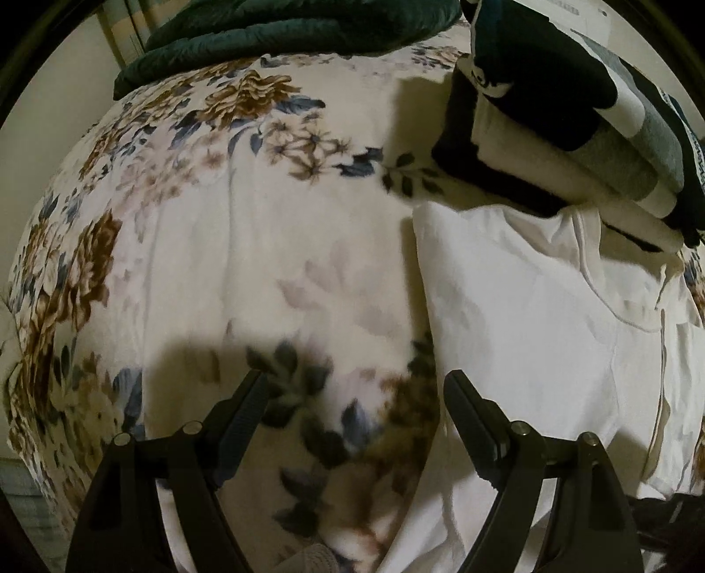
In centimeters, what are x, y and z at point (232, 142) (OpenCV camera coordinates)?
(-12.1, -15.7, 21.5)

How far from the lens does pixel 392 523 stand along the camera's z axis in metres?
0.107

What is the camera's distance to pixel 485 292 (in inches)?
5.47

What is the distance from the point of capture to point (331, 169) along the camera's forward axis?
19.3 cm

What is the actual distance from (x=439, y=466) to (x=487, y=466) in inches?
2.19

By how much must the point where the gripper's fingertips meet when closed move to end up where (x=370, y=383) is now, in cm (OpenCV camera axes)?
(0.9, 0.9, 0.7)

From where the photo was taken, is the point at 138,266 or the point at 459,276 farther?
the point at 138,266

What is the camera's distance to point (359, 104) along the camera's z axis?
23.0cm

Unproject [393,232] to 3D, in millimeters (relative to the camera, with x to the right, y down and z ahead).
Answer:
(25, -44, 170)

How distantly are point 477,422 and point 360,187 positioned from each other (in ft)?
0.551

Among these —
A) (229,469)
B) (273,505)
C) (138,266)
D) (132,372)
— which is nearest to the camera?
(229,469)

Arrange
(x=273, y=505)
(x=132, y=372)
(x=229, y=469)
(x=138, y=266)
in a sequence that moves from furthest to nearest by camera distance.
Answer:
(x=138, y=266) > (x=132, y=372) > (x=273, y=505) > (x=229, y=469)

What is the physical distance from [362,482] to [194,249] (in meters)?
0.187

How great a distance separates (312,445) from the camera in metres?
0.126

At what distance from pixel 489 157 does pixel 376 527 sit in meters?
0.236

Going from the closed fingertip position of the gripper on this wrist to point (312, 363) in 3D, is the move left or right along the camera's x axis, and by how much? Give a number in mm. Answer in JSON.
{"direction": "left", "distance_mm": 22}

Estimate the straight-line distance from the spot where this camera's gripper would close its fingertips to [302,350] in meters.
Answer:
0.032

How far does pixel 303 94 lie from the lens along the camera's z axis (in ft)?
0.802

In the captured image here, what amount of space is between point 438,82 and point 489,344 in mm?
335

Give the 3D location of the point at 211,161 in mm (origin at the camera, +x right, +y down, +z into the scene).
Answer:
(-136, -131, 206)

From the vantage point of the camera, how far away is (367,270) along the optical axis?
0.161 metres

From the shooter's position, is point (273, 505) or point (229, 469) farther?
point (273, 505)

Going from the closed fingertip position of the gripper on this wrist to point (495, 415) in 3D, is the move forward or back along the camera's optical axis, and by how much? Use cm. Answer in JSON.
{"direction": "back", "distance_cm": 5.4}

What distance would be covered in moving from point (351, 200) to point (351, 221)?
0.019 metres

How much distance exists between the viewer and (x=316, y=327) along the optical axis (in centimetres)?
14.9

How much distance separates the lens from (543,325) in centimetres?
13.9

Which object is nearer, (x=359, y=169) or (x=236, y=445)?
(x=236, y=445)
